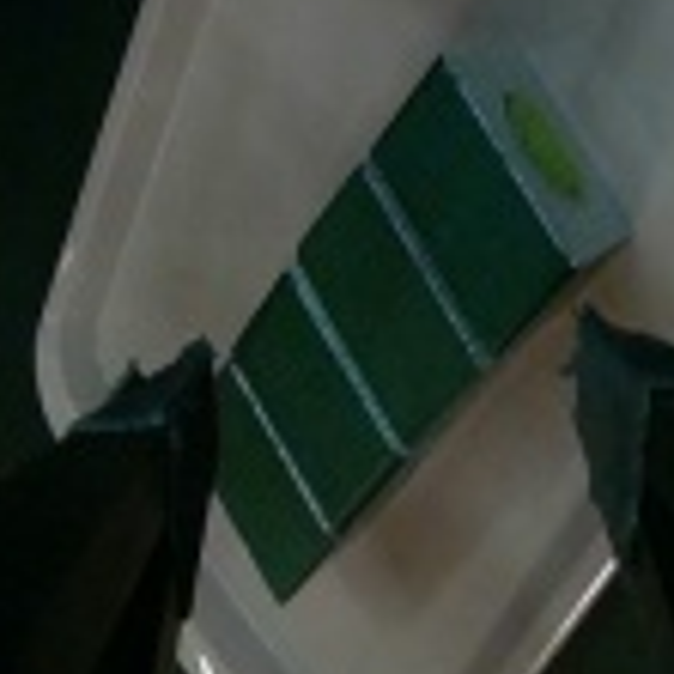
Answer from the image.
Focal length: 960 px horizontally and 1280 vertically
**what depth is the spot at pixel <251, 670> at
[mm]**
255 mm.

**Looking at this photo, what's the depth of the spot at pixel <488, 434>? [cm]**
21.3 cm.

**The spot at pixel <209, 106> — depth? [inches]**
9.8 in.

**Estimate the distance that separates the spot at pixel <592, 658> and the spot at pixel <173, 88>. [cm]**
14.9 cm.

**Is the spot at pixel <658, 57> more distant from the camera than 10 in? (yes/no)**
No.

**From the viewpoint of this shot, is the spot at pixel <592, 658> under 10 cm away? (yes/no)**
No.

